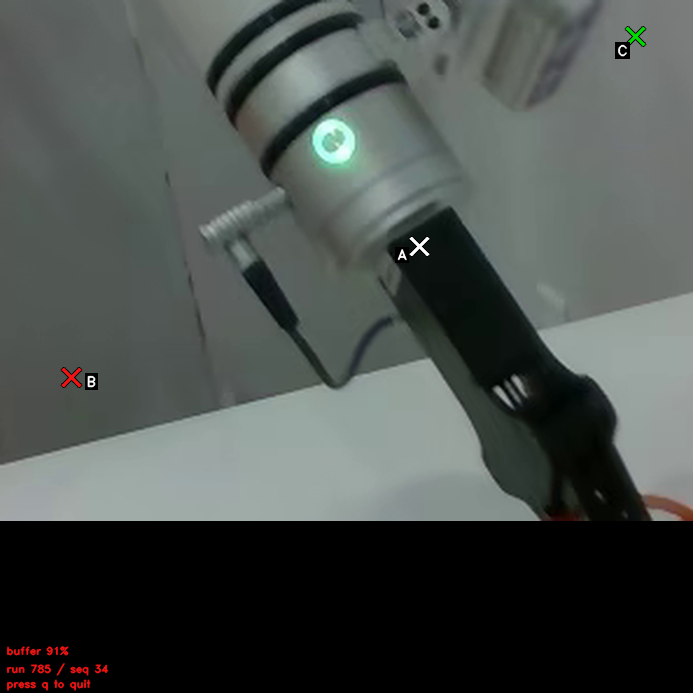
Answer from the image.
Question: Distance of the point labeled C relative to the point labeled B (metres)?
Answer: Roughly 1.22 m in a straight line.

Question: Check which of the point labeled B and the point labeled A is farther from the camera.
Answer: It would be the point labeled B.

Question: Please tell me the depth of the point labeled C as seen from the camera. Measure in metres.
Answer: Estimated at 1.20 m.

